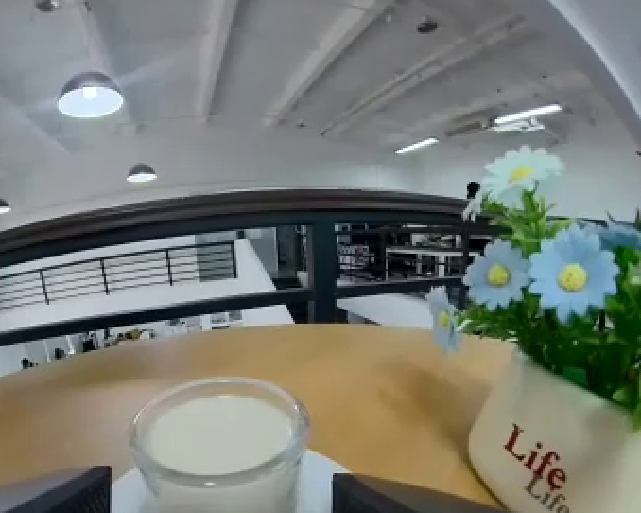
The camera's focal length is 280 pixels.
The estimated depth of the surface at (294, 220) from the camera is 0.649 meters.
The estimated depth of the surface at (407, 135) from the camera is 6.752 meters.
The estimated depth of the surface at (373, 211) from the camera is 0.733 meters.
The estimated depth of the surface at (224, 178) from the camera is 5.626 meters.
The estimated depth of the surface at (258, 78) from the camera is 4.670 meters.
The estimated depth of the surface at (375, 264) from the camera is 5.123 meters.
